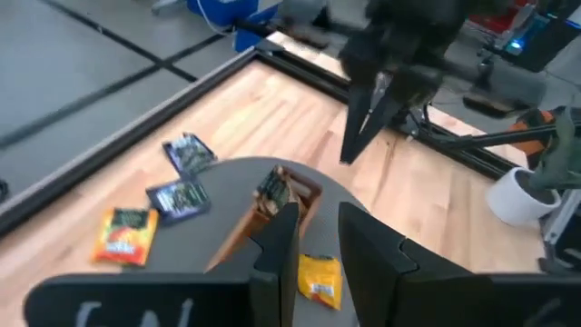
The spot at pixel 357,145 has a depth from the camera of 21.7 cm.
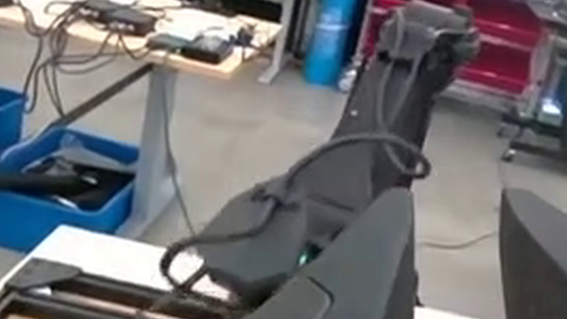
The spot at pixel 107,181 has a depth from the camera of 255.9 cm.
